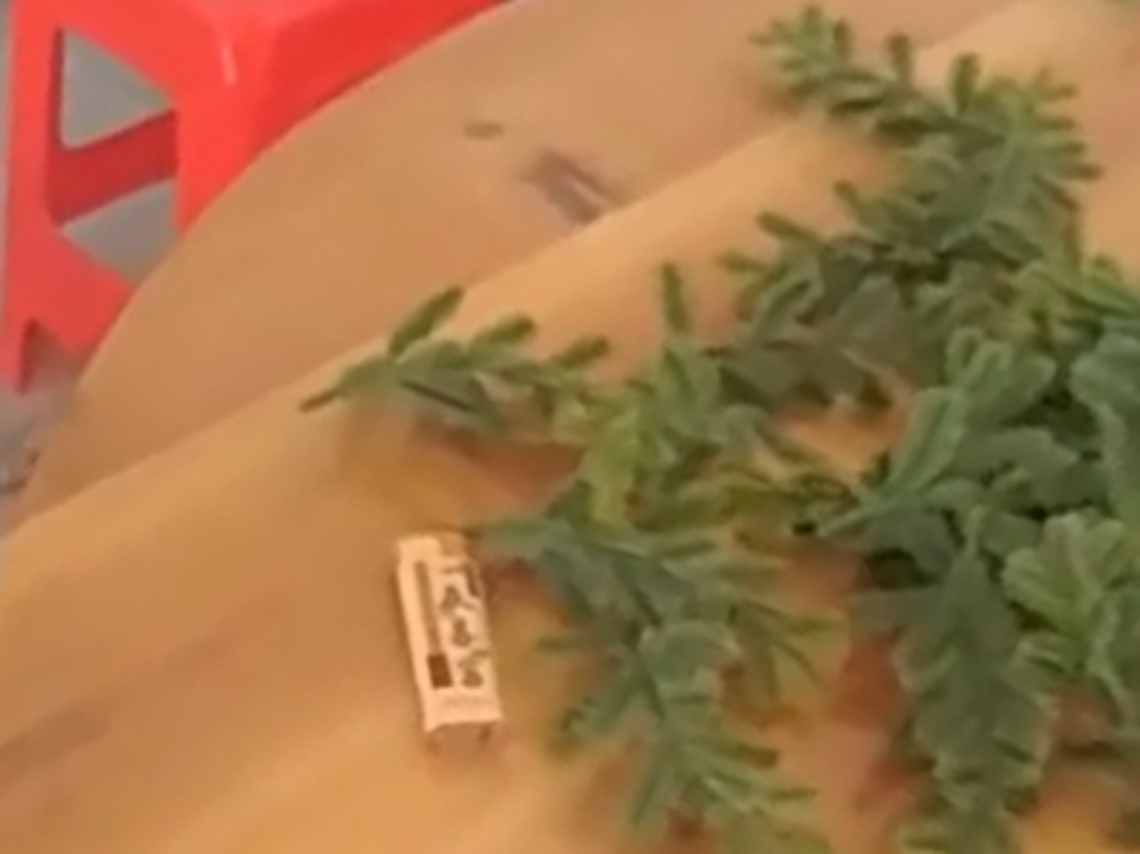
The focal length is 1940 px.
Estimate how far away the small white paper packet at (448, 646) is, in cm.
55.4
